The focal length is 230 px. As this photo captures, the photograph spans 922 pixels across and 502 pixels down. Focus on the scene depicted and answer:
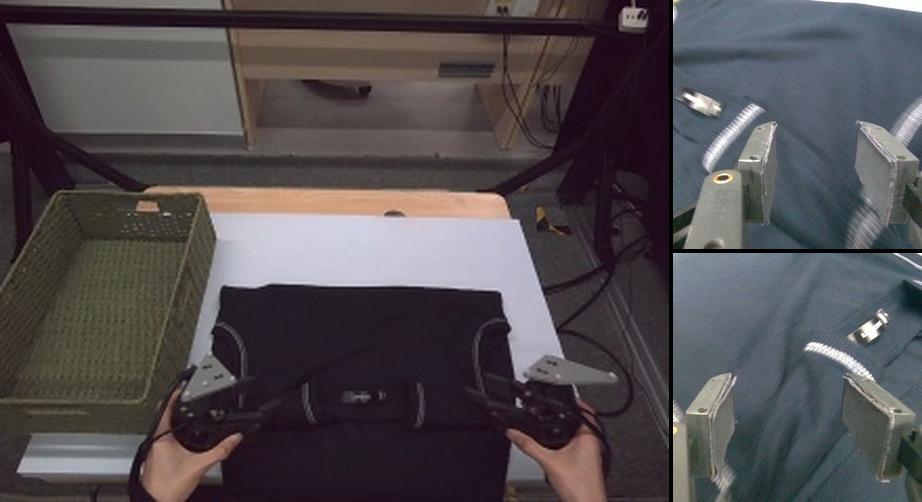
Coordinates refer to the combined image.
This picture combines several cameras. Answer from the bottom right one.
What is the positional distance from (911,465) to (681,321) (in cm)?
19.3

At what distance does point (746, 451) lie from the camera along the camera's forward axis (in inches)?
5.52

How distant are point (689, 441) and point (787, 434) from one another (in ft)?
0.31

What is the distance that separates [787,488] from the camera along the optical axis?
0.438 feet

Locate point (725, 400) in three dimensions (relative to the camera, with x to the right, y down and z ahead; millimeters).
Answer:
(-27, 9, 82)

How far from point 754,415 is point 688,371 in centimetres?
6.1

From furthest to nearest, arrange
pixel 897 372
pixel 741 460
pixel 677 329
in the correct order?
pixel 897 372 → pixel 677 329 → pixel 741 460

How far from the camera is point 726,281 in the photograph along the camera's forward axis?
0.23 meters

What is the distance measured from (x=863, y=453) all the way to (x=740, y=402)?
0.10m

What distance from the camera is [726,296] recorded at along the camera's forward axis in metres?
0.22

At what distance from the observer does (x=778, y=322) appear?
215mm

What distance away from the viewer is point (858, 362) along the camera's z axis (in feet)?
0.65

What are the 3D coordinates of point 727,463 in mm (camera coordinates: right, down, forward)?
(-42, 52, 131)

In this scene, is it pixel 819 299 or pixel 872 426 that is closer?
pixel 872 426

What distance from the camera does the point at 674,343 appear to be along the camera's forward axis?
172 millimetres

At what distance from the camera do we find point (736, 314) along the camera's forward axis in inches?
8.20

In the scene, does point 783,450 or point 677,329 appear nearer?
point 783,450
